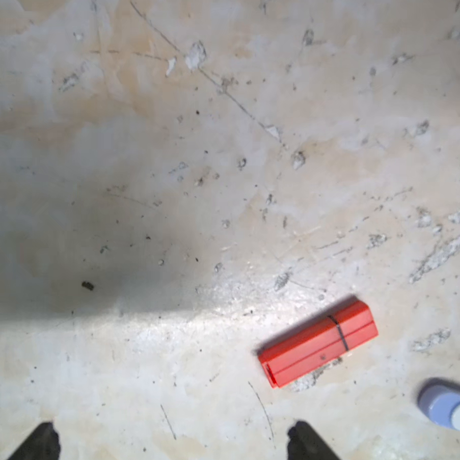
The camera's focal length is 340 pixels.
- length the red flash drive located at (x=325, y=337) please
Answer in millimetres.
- 56 millimetres.
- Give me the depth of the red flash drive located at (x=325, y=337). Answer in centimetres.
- It's about 15.8 centimetres away.
